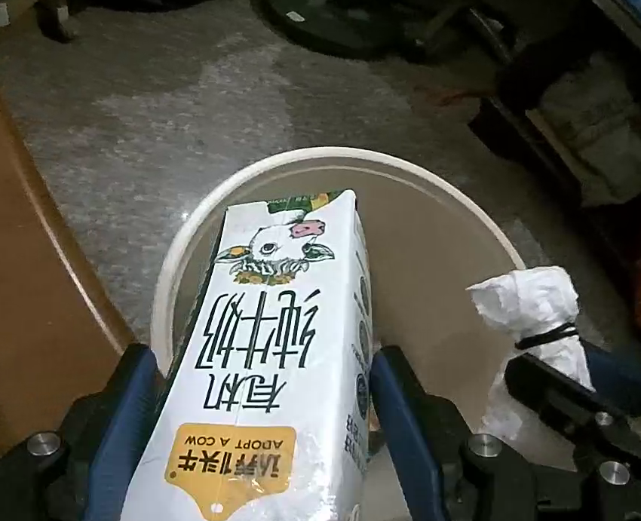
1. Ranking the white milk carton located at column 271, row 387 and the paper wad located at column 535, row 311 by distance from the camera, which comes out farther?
the paper wad
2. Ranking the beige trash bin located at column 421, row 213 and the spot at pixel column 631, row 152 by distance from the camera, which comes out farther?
the spot at pixel column 631, row 152
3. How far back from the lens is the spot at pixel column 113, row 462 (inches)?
3.0 inches
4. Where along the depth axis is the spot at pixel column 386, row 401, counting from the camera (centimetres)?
10.4 centimetres
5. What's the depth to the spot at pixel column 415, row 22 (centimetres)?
101.2 centimetres
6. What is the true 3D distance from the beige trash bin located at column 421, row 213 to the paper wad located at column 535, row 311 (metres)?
0.196 metres
